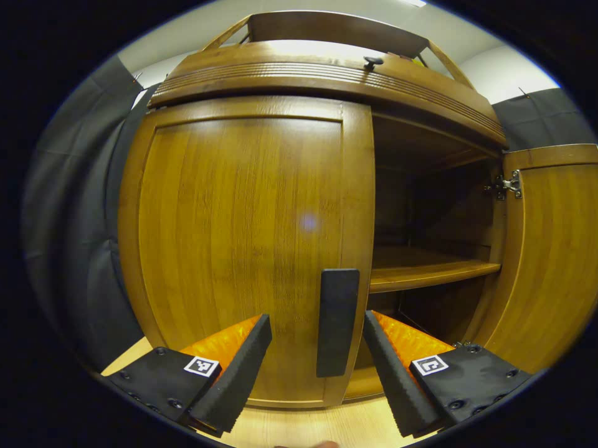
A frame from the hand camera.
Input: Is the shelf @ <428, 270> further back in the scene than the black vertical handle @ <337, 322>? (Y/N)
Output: Y
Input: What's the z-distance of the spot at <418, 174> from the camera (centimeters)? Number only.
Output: 46.6
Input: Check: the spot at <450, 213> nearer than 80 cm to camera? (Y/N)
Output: Y
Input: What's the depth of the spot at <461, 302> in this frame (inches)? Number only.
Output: 11.0
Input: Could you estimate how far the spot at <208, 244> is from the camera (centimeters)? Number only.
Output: 17.0
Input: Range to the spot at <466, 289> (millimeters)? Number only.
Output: 273
